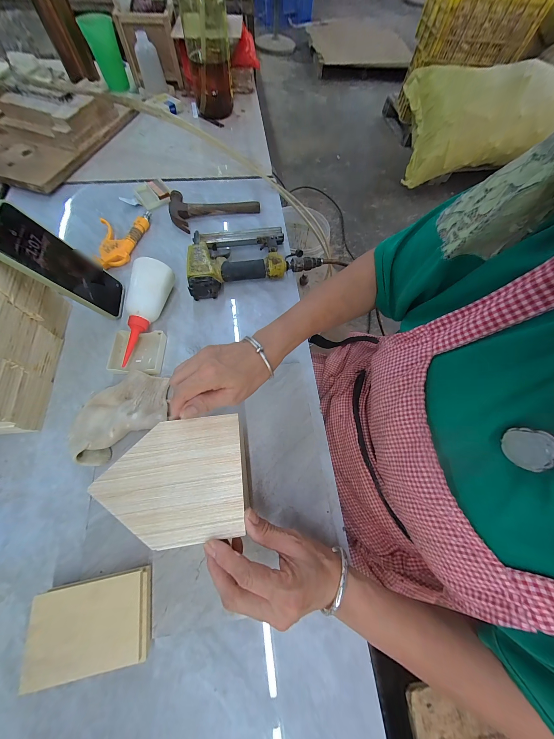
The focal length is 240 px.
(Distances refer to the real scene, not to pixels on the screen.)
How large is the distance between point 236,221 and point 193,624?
65.9 centimetres

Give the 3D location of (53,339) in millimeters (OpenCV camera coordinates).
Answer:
(-353, -47, 383)

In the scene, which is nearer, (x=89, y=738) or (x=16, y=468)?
(x=89, y=738)

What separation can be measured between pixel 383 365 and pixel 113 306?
0.428 metres

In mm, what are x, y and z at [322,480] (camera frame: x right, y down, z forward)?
(62, 152, 332)

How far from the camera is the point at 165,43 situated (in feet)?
2.094

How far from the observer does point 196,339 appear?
1.361ft

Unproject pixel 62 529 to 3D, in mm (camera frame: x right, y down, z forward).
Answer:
(-268, 200, 303)

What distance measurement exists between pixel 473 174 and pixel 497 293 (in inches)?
89.02

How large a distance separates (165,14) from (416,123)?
1590 mm

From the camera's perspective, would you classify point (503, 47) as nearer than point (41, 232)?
No

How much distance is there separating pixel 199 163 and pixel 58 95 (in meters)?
0.318

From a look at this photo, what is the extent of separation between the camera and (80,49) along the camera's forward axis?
66.1 cm

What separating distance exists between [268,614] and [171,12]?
122.7 centimetres

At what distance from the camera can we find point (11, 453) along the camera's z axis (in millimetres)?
334

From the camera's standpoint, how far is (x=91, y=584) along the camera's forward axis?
263mm

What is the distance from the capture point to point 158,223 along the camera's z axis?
51.3 centimetres

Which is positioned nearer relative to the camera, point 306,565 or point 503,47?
point 306,565

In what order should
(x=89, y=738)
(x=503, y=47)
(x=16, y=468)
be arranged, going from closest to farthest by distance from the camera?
(x=89, y=738)
(x=16, y=468)
(x=503, y=47)

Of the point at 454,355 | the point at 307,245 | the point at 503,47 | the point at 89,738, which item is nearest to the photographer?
the point at 454,355

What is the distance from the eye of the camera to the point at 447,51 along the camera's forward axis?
145.5cm

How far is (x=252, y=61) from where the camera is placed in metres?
0.724

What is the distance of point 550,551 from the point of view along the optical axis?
151mm
